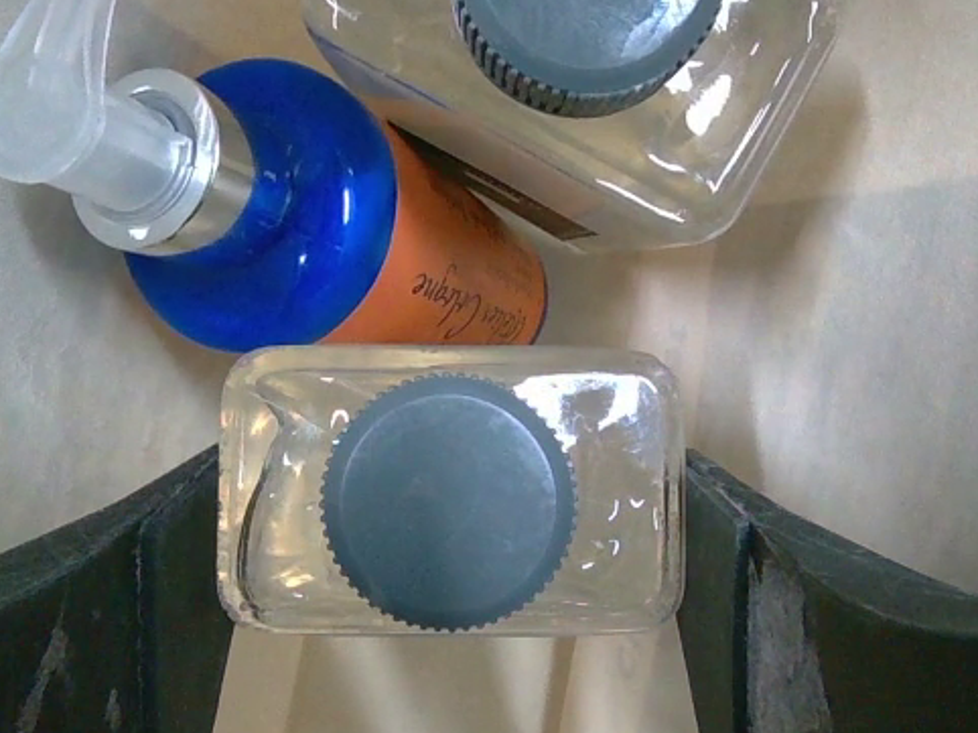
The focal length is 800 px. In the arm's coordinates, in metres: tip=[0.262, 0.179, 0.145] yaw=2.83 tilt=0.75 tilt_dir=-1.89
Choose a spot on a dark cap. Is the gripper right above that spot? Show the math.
Dark cap: pixel (449, 492)
Where the gripper would land: (477, 453)
Error right in the picture ≈ -0.002 m
Error up in the picture ≈ 0.009 m (measured in the arm's xy plane; from this camera angle, the point appears below the landing spot)
Picture right, in the arm's axes = (cos(yaw), sin(yaw)) = (cos(2.83), sin(2.83)) = (-0.952, 0.307)
Picture up, in the arm's axes = (-sin(yaw), cos(yaw)) = (-0.307, -0.952)
Move = error right * picture right + error up * picture up = -0.002 * (-0.952, 0.307) + 0.009 * (-0.307, -0.952) = (-0.001, -0.009) m
New position = tip + move = (0.262, 0.179) + (-0.001, -0.009) = (0.261, 0.170) m
Length of the move = sqrt((-0.001)^2 + (-0.009)^2) = 0.009 m
Lined up (within 0.02 m)? 0.009 < 0.02, so yes
